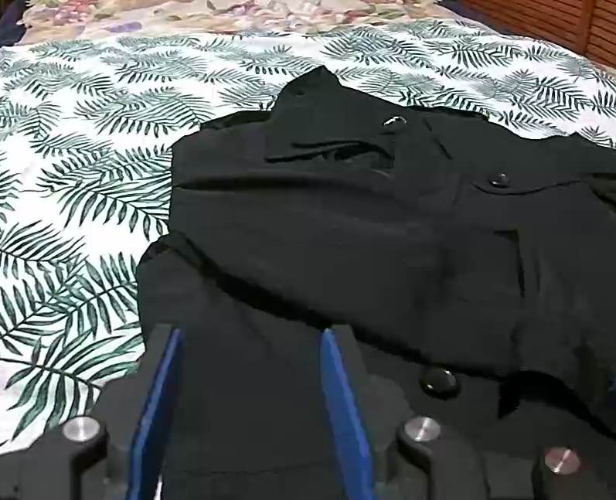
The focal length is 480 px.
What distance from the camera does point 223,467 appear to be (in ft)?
0.678

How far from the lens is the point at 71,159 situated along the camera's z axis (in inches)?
18.14

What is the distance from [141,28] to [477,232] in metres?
0.973

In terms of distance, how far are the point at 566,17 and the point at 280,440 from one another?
1.349 m

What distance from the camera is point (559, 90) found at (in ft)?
2.373

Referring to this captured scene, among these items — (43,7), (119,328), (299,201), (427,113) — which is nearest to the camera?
(119,328)

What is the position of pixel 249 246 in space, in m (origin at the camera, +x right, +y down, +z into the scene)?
(-0.041, -0.003, 0.333)

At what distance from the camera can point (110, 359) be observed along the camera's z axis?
0.265m

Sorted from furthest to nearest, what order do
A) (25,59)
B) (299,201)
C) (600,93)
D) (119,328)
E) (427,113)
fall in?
1. (25,59)
2. (600,93)
3. (427,113)
4. (299,201)
5. (119,328)

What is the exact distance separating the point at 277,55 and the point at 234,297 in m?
0.651

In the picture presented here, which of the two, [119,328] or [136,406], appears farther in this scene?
[119,328]

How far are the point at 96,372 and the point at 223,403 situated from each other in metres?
0.085

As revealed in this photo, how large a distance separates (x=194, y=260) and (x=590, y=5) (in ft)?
4.059

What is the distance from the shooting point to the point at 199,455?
21.0cm

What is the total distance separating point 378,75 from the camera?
0.721 meters

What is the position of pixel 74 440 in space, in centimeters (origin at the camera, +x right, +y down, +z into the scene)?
(-4.0, 3.5, 7.2)

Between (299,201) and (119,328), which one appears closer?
(119,328)

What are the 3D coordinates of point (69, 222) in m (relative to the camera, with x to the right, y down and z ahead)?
(-0.203, -0.021, 0.370)

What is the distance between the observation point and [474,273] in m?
0.347

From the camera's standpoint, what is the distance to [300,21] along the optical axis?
1.146 meters

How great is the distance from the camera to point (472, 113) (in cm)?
56.8

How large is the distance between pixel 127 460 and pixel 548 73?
911mm

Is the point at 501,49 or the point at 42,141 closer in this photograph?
the point at 42,141
